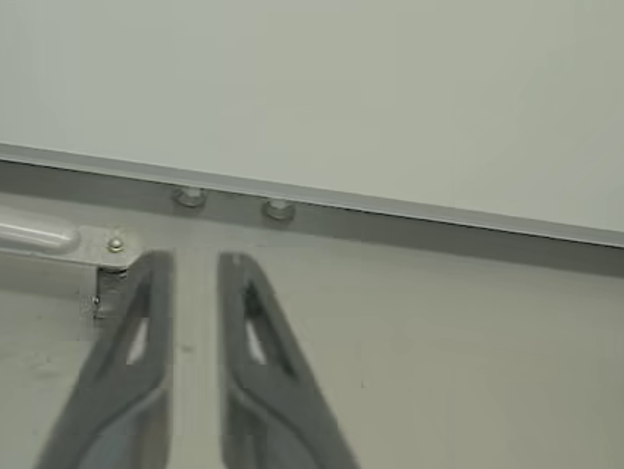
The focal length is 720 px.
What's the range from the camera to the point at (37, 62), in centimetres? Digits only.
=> 62.5
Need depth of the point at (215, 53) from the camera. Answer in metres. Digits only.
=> 0.641
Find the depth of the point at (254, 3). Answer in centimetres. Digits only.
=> 61.4
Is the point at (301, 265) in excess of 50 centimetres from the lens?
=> Yes
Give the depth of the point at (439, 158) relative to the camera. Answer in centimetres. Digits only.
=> 74.5
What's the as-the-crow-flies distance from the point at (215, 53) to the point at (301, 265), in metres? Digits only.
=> 0.256
